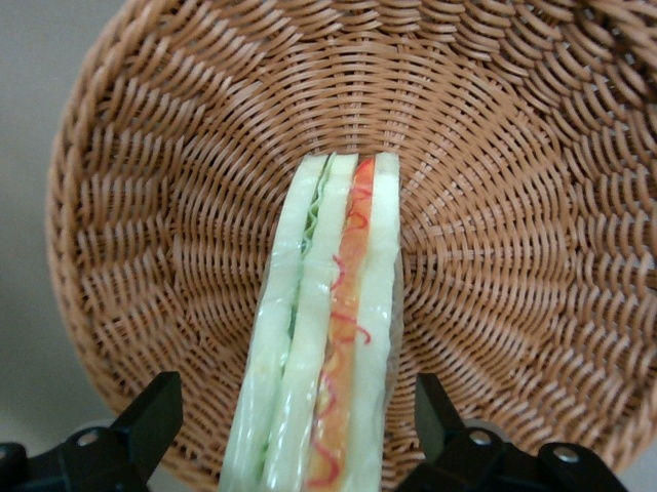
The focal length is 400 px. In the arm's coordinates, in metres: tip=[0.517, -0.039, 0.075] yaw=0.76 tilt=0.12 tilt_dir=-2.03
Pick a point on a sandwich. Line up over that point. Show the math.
Sandwich: at (329, 328)
Spot straight below the gripper: (301, 378)
Gap right in the picture: about 0.013 m
Gap up in the picture: about 0.029 m
Picture right, in the arm's axes = (cos(yaw), sin(yaw)) = (cos(0.76), sin(0.76)) = (0.725, 0.689)
Picture up, in the arm's axes = (-sin(yaw), cos(yaw)) = (-0.689, 0.725)
Move = gap right * picture right + gap up * picture up = 0.013 * (0.725, 0.689) + 0.029 * (-0.689, 0.725) = (-0.011, 0.030) m
Goal = tip + move = (0.517, -0.039) + (-0.011, 0.030) = (0.506, -0.009) m
Distance to move = sqrt((-0.011)^2 + 0.030^2) = 0.032 m
Lined up before moving (within 0.02 m)? 0.032 >= 0.02, so no
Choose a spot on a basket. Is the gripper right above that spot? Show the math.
Basket: at (513, 155)
Spot straight below the gripper: (301, 378)
Gap right in the picture: about 0.096 m
Gap up in the picture: about 0.091 m
Picture right, in the arm's axes = (cos(yaw), sin(yaw)) = (cos(0.76), sin(0.76)) = (0.725, 0.689)
Picture up, in the arm's axes = (-sin(yaw), cos(yaw)) = (-0.689, 0.725)
Move = gap right * picture right + gap up * picture up = 0.096 * (0.725, 0.689) + 0.091 * (-0.689, 0.725) = (0.007, 0.132) m
Goal = tip + move = (0.517, -0.039) + (0.007, 0.132) = (0.524, 0.093) m
Distance to move = sqrt(0.007^2 + 0.132^2) = 0.132 m
Lined up (within 0.02 m)? 0.132 >= 0.02, so no
